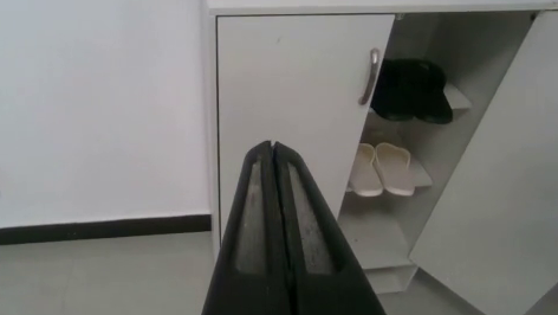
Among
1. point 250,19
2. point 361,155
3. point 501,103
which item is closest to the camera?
point 250,19

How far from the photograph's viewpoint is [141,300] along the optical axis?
3.676 ft

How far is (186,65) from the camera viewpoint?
93.7 cm

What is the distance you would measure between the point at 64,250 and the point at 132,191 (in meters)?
0.322

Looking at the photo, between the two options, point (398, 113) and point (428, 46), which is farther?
point (428, 46)

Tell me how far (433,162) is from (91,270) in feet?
3.454

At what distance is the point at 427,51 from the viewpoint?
1050 millimetres

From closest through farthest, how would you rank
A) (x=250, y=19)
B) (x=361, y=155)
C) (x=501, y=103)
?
(x=250, y=19)
(x=501, y=103)
(x=361, y=155)

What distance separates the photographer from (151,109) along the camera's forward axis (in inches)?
39.10

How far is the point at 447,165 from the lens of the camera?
0.978 m

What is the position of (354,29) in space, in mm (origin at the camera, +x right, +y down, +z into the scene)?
(114, -198, 620)

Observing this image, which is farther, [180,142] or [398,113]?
[180,142]

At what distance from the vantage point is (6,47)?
81.7 cm

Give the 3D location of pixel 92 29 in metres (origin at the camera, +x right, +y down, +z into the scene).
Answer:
(-0.415, -0.287, 0.835)

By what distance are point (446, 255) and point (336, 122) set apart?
55.4 centimetres

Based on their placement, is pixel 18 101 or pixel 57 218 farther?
pixel 57 218

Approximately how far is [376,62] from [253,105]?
0.212m

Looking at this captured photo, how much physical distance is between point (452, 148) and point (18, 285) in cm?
128.4

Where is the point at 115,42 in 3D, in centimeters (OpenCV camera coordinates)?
(-37.6, -26.4, 86.3)

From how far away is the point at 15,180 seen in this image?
1047 mm

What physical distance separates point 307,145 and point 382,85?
9.37 inches

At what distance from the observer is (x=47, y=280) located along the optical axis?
3.680 ft

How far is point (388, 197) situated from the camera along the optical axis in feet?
4.160
